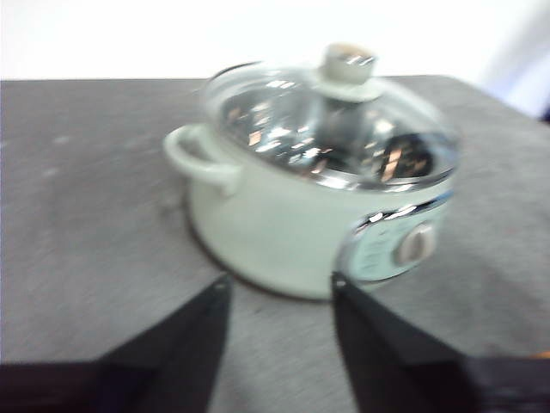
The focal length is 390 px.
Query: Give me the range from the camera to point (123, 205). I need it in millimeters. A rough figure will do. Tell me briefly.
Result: Somewhere near 420 millimetres.
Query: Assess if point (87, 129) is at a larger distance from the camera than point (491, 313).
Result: Yes
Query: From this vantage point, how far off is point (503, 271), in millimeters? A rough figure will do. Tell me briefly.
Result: 445 millimetres.
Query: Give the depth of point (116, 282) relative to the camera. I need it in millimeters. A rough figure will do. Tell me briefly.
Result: Roughly 339 millimetres.
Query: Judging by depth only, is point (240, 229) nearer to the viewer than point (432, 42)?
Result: Yes
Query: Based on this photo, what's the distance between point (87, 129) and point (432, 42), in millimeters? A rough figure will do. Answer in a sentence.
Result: My estimate is 800 millimetres.
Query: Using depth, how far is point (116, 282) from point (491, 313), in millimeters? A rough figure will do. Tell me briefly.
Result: Close to 357 millimetres.
